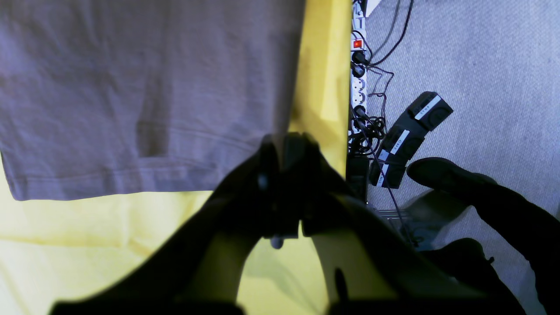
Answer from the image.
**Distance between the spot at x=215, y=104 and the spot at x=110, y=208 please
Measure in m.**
0.141 meters

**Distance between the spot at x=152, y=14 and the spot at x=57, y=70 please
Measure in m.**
0.085 meters

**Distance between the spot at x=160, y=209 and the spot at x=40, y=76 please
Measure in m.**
0.129 meters

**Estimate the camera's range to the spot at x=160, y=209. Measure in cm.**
20.2 centimeters

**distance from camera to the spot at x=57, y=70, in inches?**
6.6 inches

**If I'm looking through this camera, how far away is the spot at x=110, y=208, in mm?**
209 millimeters

